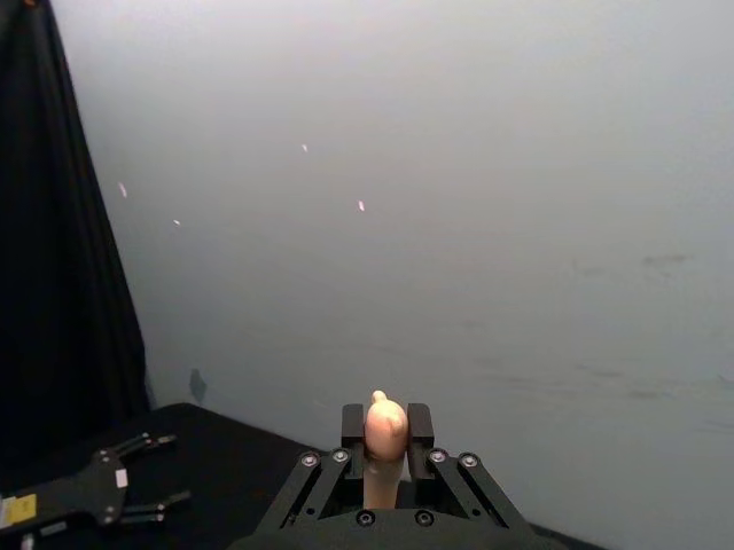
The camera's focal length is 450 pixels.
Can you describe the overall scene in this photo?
A black gripper holds a rounded, peach-coloured object in front of a plain grey wall with a few small bright marks. Dark fabric hangs on the left, and another black gripper with a yellow label is visible at the lower left above a dark surface.
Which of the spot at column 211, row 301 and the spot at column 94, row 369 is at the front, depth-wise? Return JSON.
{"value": "spot at column 211, row 301"}
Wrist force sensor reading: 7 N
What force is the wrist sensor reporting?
The wrist force sensor is reporting 7 N.
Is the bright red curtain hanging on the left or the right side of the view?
On the left, but it's black, not red.
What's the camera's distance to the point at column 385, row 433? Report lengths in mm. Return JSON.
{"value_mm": 148}
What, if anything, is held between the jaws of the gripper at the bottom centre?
It is holding a smooth, peach-coloured object with a rounded end and a small knob on top.
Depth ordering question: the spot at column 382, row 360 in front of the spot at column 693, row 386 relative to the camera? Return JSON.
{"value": false}
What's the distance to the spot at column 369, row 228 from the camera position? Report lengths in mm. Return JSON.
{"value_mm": 541}
